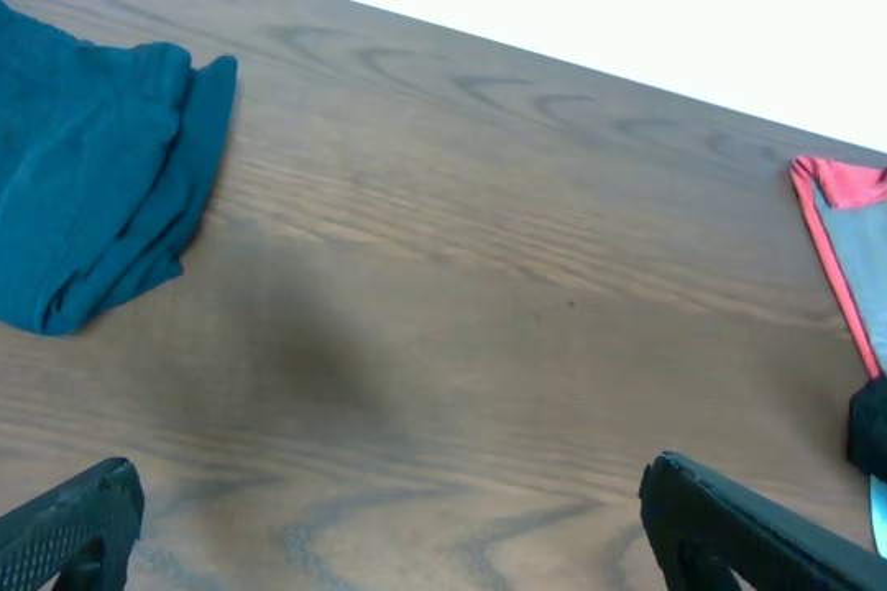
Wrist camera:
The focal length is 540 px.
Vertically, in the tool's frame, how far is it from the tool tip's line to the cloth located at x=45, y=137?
up: 11 mm

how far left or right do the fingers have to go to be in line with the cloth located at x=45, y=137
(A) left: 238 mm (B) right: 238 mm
A

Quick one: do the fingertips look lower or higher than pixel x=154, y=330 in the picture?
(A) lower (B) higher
A

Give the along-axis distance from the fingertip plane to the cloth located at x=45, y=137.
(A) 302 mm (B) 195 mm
A

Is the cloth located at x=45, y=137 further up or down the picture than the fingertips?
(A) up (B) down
A

